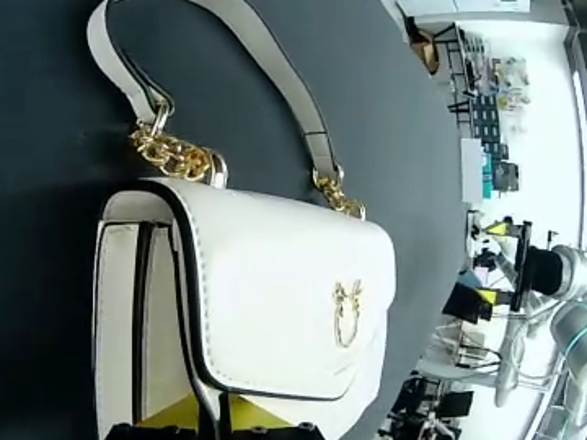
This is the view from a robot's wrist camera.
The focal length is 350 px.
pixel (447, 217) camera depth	0.961 m
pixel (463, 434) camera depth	3.990 m
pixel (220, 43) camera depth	0.171 m
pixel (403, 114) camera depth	0.495 m
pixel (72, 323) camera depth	0.106 m
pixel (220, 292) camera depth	0.091 m
